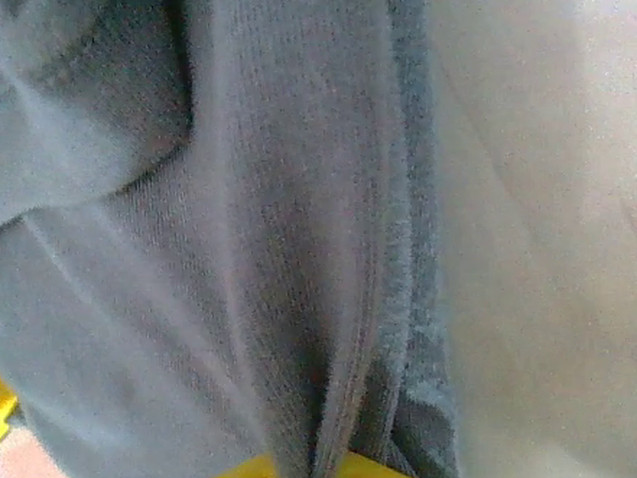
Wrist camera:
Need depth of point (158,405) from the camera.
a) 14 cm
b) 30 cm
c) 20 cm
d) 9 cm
a)
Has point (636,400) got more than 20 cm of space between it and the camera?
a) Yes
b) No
b)
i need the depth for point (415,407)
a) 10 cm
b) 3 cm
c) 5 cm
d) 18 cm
a)
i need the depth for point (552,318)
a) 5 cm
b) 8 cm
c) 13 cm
b)
